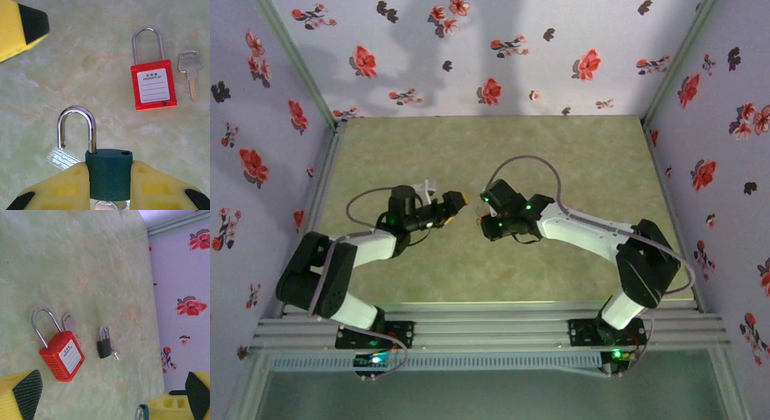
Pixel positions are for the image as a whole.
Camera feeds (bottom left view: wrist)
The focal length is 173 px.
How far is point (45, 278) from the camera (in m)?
0.203
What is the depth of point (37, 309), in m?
0.184
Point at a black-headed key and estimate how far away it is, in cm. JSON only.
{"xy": [104, 348], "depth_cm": 28.5}
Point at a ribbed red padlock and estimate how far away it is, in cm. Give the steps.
Pixel: (61, 355)
Opposite edges: (34, 310), (76, 373)
Apparent size = √((76 − 34)² + (373 − 310)²) = 76 px
True size ≈ 8.4 cm
Depth = focal length × true size ÷ apparent size = 173 × 8.4 ÷ 76 = 19.1 cm
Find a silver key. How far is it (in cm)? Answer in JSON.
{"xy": [69, 322], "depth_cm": 23.0}
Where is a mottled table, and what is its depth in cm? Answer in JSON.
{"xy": [37, 253], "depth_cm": 19.7}
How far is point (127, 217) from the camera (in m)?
0.520
